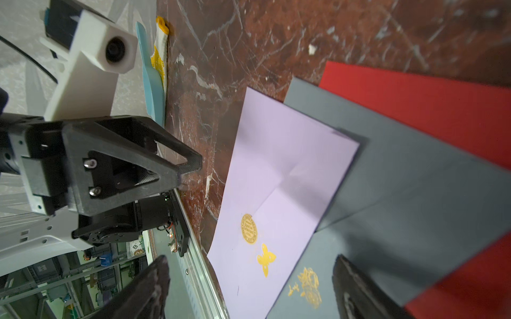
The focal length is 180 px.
Along the tool's pointing axis, how far past the tip is the round gold seal @ (249, 229), in cm? 6.5 cm ahead.
What's the move from fingertips to the paper @ (291, 155), per gripper axis, in cm? Go 2.9 cm right, 3.5 cm up and 5.2 cm forward.
